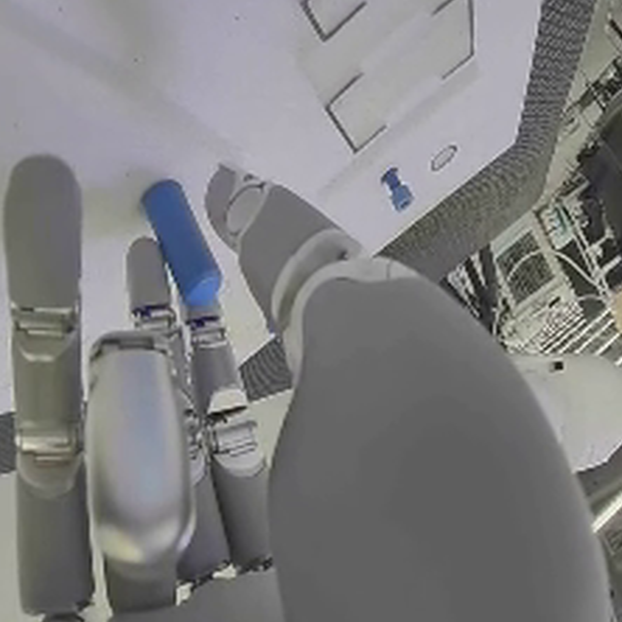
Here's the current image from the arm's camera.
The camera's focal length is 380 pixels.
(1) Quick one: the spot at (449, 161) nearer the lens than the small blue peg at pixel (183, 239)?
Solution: no
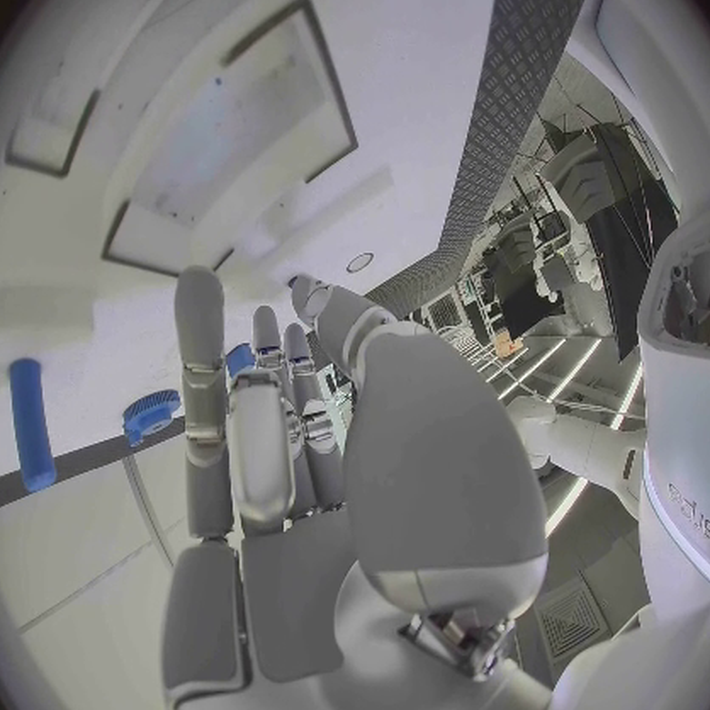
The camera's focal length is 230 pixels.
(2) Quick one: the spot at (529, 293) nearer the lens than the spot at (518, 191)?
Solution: no
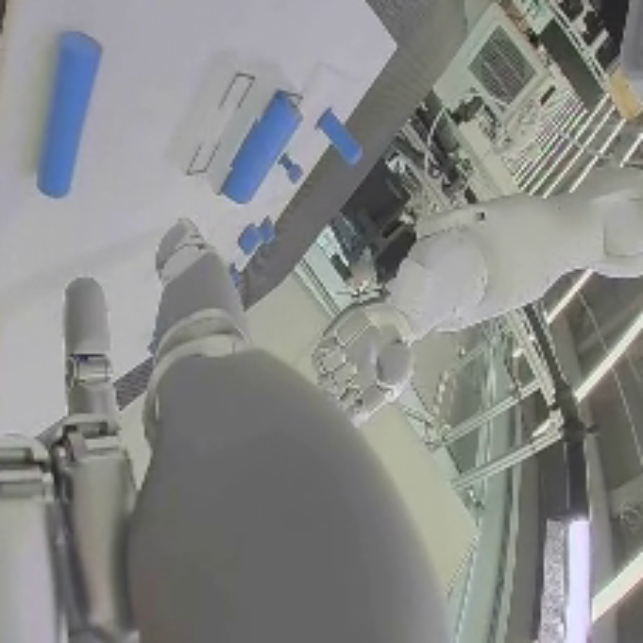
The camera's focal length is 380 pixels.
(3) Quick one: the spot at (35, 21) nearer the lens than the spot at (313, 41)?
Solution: yes
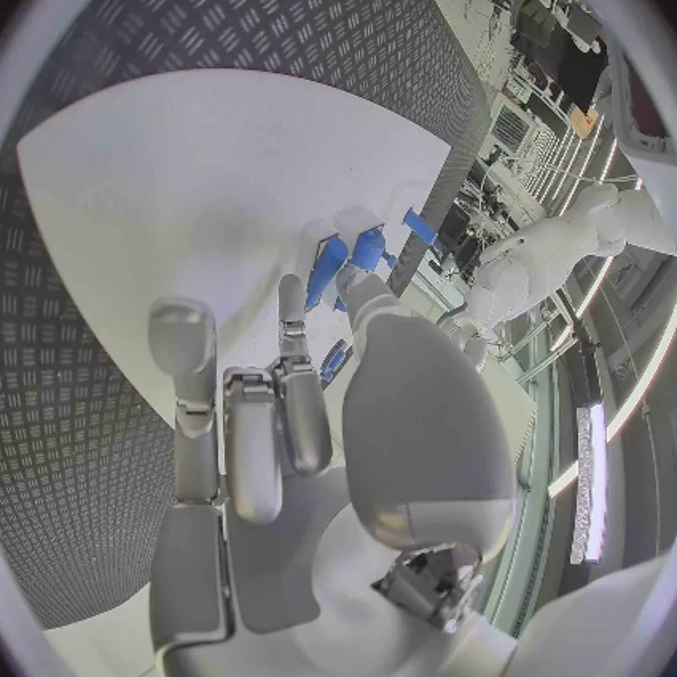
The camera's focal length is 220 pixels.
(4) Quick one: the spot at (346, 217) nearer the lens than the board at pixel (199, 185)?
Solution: no
